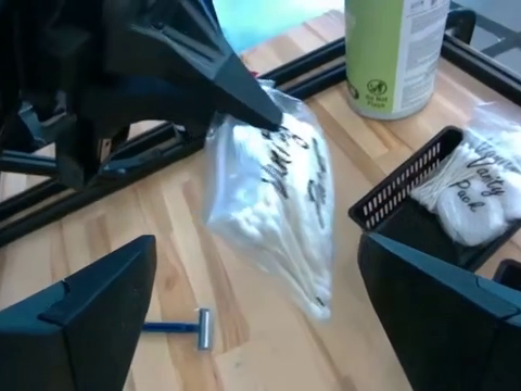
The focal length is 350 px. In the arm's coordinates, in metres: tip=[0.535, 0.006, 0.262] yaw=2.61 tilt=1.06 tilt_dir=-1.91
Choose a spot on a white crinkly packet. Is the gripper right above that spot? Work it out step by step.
White crinkly packet: at (279, 206)
Spot straight below the gripper: (289, 295)
Gap right in the image ≈ 0.004 m
Gap up in the image ≈ 0.023 m
Image right, in the arm's axes = (cos(yaw), sin(yaw)) = (cos(2.61), sin(2.61)) = (-0.862, 0.507)
Image up, in the arm's axes = (-sin(yaw), cos(yaw)) = (-0.507, -0.862)
Move = gap right × image right + gap up × image up = 0.004 × (-0.862, 0.507) + 0.023 × (-0.507, -0.862) = (-0.015, -0.018) m
Goal = tip + move = (0.535, 0.006) + (-0.015, -0.018) = (0.520, -0.012) m
Distance to move = √((-0.015)² + (-0.018)²) = 0.023 m
Lined up (within 0.02 m)? 0.023 ≥ 0.02, so no
